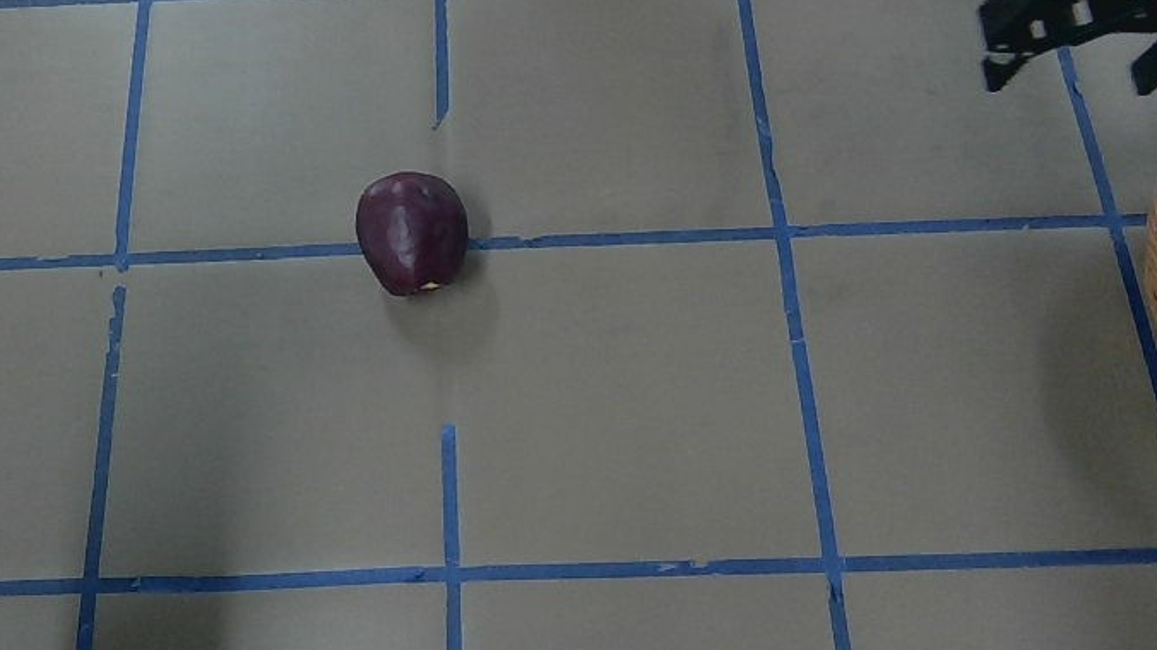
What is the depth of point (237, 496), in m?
0.819
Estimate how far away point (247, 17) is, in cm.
98.1
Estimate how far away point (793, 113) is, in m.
0.914
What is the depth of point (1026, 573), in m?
0.768
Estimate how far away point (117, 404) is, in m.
0.850
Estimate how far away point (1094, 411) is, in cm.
80.8
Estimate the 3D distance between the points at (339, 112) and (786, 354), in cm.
38.3
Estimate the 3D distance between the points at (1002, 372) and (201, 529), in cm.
56.0
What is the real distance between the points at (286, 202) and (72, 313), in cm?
17.7
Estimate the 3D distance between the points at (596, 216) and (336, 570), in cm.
31.8
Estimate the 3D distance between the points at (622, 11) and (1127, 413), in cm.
46.2
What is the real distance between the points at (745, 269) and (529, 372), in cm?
17.6
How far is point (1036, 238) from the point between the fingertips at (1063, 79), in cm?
19.4
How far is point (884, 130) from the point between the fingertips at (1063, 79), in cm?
20.3
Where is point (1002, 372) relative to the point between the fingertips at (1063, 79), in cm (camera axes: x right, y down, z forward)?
2.3, 18.3, 12.1
